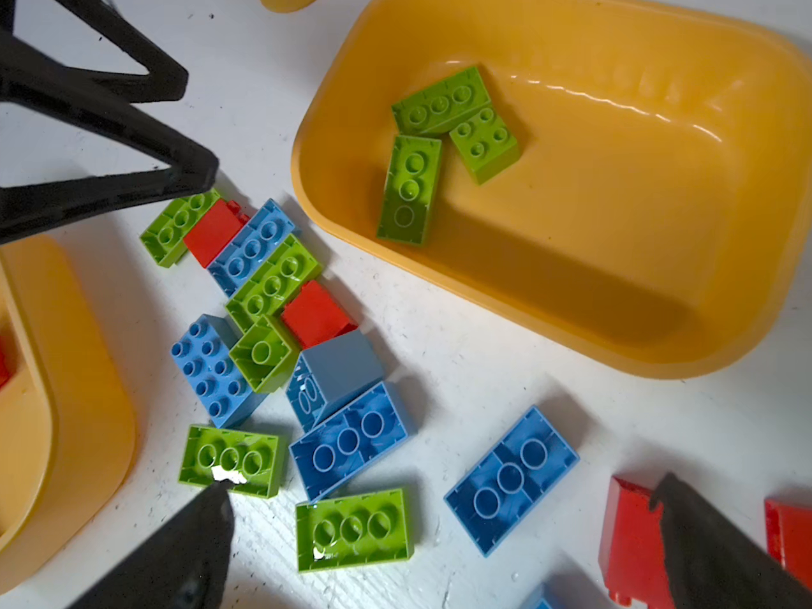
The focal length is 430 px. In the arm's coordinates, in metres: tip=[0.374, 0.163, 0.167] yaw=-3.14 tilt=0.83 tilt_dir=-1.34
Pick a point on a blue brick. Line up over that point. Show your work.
Blue brick: pixel (532, 457)
Going straight down, the gripper lands at: (506, 455)
Gap right in the picture ≈ 0.014 m
Gap up in the picture ≈ -0.001 m
Picture right, in the arm's axes = (cos(yaw), sin(yaw)) = (cos(-3.14), sin(-3.14)) = (-1.000, -0.002)
Picture up, in the arm's axes = (-sin(yaw), cos(yaw)) = (0.002, -1.000)
Move = gap right × picture right + gap up × picture up = 0.014 × (-1.000, -0.002) + (-0.001) × (0.002, -1.000) = (-0.014, 0.001) m
Target = tip + move = (0.374, 0.163) + (-0.014, 0.001) = (0.360, 0.164) m
Distance to move = √((-0.014)² + 0.001²) = 0.014 m
Lined up already (within 0.02 m)? 0.014 < 0.02, so yes
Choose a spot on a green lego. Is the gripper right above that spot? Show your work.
Green lego: pixel (349, 531)
Going straight down, the gripper lands at: (506, 455)
Gap right in the picture ≈ -0.088 m
Gap up in the picture ≈ -0.038 m
Picture right, in the arm's axes = (cos(yaw), sin(yaw)) = (cos(-3.14), sin(-3.14)) = (-1.000, -0.002)
Picture up, in the arm's axes = (-sin(yaw), cos(yaw)) = (0.002, -1.000)
Move = gap right × picture right + gap up × picture up = -0.088 × (-1.000, -0.002) + (-0.038) × (0.002, -1.000) = (0.088, 0.038) m
Target = tip + move = (0.374, 0.163) + (0.088, 0.038) = (0.462, 0.201) m
Distance to move = √(0.088² + 0.038²) = 0.096 m
Lined up (within 0.02 m)? 0.096 ≥ 0.02, so no
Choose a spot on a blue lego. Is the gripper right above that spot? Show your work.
Blue lego: pixel (337, 372)
Going straight down, the gripper lands at: (506, 455)
Gap right in the picture ≈ -0.090 m
Gap up in the picture ≈ 0.040 m
Picture right, in the arm's axes = (cos(yaw), sin(yaw)) = (cos(-3.14), sin(-3.14)) = (-1.000, -0.002)
Picture up, in the arm's axes = (-sin(yaw), cos(yaw)) = (0.002, -1.000)
Move = gap right × picture right + gap up × picture up = -0.090 × (-1.000, -0.002) + 0.040 × (0.002, -1.000) = (0.090, -0.040) m
Target = tip + move = (0.374, 0.163) + (0.090, -0.040) = (0.464, 0.123) m
Distance to move = √(0.090² + (-0.040)²) = 0.098 m
Lined up (within 0.02 m)? 0.098 ≥ 0.02, so no
